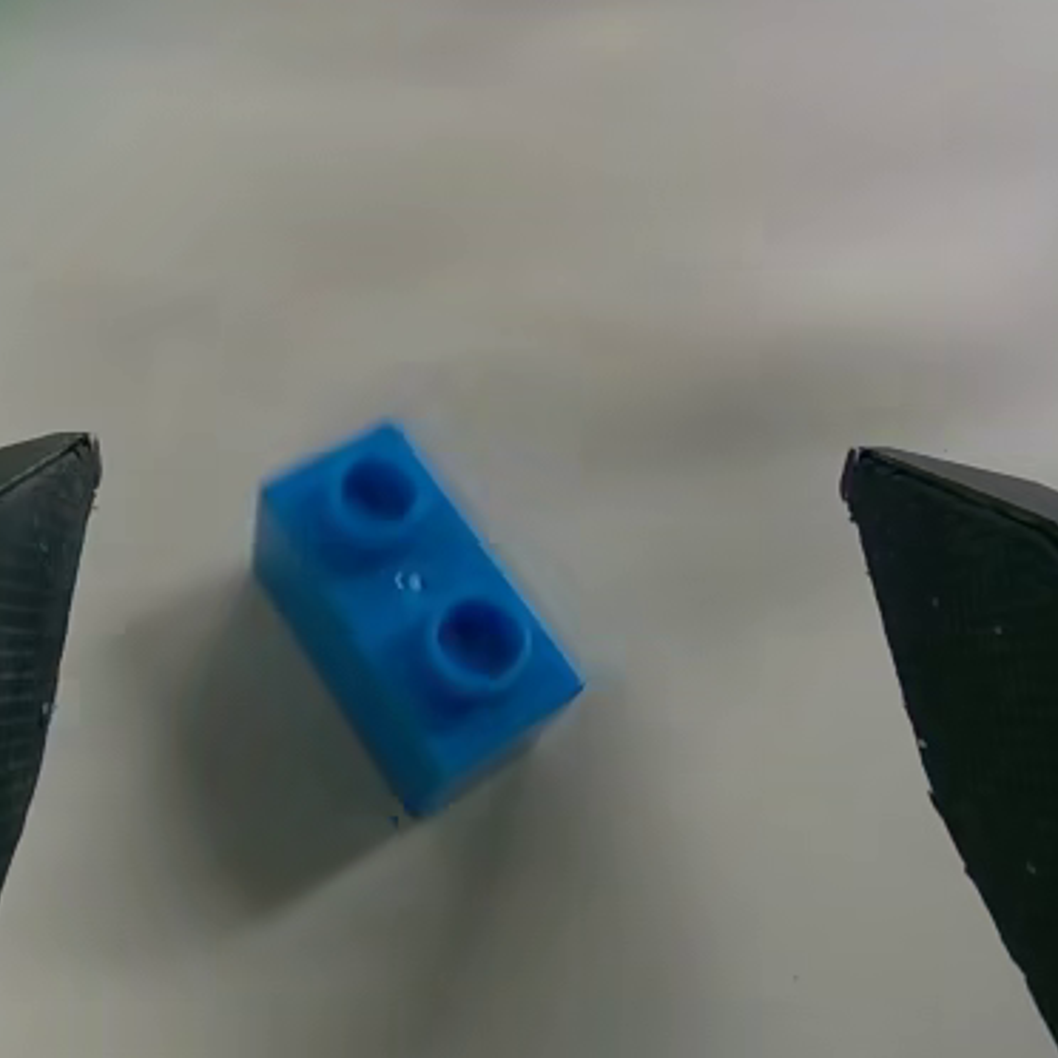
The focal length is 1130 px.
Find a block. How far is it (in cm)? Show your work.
Position in the image: (416, 618)
Opposite edges: (310, 459), (502, 758)
Span in the image = sqrt((502 - 310)^2 + (758 - 459)^2) = 355 px
Physical span ≈ 3.5 cm
Depth = focal length * physical span / span in the image = 1130 * 3.5 / 355 = 11.1 cm
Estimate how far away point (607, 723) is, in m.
0.123
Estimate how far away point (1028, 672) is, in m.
0.074
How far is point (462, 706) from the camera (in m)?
0.108
